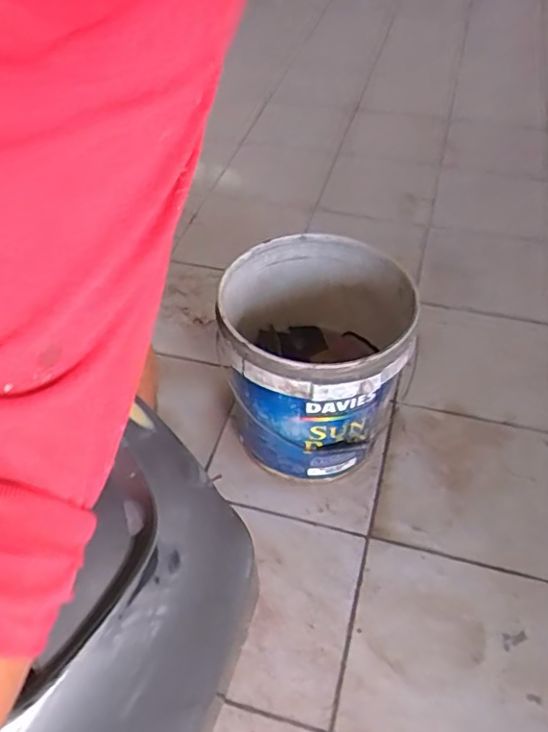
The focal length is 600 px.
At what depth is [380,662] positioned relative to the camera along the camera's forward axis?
854mm

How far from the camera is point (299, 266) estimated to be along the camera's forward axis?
1020mm

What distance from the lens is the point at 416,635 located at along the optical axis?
34.57 inches

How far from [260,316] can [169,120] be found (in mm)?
912

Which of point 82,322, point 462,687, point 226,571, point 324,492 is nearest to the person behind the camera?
point 82,322

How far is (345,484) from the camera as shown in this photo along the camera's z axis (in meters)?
1.056

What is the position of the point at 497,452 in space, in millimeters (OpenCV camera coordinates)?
(394, 154, 1076)

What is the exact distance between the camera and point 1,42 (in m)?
0.169

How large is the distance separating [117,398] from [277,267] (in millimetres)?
799

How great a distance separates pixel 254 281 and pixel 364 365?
0.299 meters

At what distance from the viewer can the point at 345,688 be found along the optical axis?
833 millimetres

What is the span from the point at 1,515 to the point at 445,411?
1.049 m

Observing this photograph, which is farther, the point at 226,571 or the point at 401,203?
the point at 401,203

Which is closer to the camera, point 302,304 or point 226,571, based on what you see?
point 226,571

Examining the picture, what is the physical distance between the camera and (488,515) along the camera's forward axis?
1008 mm

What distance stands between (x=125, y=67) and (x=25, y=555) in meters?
0.173

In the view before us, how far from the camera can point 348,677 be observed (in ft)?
2.764

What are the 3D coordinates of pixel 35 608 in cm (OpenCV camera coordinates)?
(-9.3, 9.4, 22.9)

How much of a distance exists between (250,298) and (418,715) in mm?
674

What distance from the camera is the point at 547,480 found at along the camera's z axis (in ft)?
3.355

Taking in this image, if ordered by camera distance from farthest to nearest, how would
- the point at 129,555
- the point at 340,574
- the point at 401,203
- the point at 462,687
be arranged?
the point at 401,203 > the point at 340,574 > the point at 462,687 > the point at 129,555

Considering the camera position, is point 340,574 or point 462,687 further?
point 340,574

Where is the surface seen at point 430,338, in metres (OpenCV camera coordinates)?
(0.320, -0.055, 1.256)
